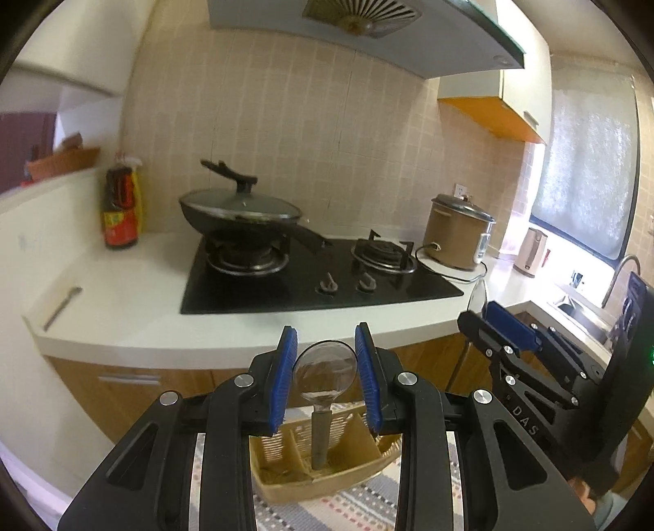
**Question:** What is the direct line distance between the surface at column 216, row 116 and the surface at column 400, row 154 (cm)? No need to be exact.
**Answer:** Approximately 72 centimeters.

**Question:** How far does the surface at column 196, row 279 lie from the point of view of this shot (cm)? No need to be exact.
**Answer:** Approximately 51 centimeters.

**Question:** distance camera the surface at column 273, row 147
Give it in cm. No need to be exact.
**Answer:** Approximately 78 centimeters.

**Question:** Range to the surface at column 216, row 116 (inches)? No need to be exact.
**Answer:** Approximately 26 inches.

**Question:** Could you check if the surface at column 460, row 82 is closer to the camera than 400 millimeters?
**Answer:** Nope.

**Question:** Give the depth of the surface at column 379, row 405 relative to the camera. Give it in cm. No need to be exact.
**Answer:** Approximately 7 centimeters.

